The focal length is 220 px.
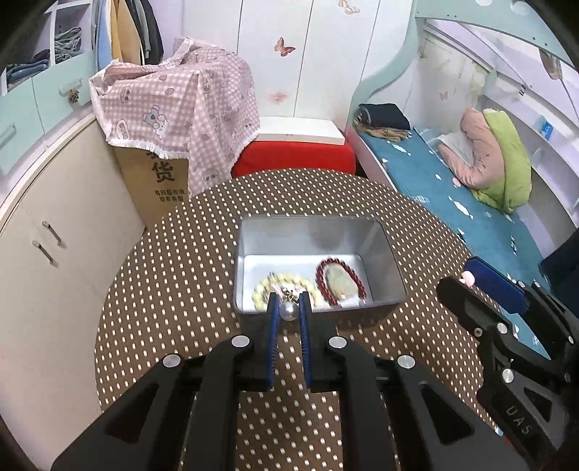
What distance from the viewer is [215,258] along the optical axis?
0.26m

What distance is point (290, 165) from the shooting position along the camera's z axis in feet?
4.18

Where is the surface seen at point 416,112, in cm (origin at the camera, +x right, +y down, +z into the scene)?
(97.0, -101.6, 131.6)

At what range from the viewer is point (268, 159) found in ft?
4.00

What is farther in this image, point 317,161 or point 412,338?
point 317,161

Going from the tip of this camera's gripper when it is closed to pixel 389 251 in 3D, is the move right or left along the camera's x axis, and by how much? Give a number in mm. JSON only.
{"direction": "right", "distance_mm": 97}

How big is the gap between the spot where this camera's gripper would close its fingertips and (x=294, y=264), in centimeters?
13.4

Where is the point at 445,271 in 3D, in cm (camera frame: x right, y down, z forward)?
(23.5, 4.3, 28.1)

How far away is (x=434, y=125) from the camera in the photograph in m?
1.37

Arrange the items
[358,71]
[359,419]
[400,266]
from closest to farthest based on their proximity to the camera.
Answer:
[359,419]
[400,266]
[358,71]

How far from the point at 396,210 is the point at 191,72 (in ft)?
2.35

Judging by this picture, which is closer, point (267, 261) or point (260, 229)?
point (260, 229)

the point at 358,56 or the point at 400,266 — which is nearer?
the point at 400,266

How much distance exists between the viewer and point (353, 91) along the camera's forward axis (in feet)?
4.07

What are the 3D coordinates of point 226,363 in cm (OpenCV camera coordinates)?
(-2.3, 4.2, 6.9)

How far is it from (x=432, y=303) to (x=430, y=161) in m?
1.30

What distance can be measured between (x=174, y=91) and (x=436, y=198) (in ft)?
3.87

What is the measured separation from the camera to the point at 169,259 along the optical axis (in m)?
0.25

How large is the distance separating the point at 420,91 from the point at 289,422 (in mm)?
1913

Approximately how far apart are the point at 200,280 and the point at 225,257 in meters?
0.04

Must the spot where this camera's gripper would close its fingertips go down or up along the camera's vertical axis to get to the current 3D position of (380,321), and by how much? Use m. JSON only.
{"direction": "down", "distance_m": 0.048}

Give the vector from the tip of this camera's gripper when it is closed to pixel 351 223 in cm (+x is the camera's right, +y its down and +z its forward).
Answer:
(6.3, -5.6, 9.8)

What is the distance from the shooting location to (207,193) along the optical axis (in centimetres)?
33.2

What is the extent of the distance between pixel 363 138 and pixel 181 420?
146.9 cm

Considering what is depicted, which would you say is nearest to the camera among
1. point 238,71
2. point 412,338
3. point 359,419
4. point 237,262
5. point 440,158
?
point 359,419

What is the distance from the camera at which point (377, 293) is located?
0.752 feet

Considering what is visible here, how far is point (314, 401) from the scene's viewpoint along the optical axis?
0.17 m
